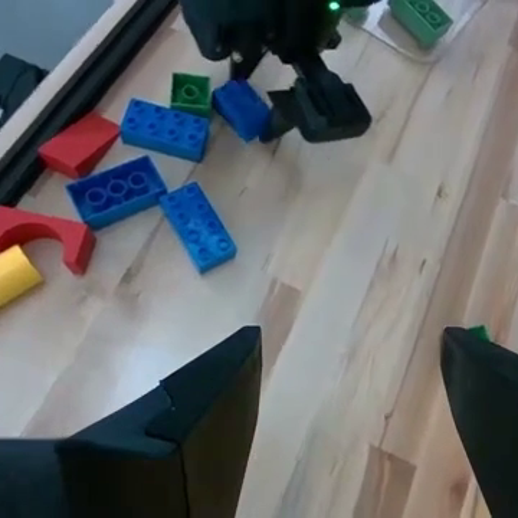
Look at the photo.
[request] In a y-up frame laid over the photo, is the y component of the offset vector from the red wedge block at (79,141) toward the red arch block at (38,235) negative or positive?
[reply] Negative
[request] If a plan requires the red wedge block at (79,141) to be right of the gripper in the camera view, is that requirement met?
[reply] No
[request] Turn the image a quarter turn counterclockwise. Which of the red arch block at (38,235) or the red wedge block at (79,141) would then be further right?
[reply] The red arch block
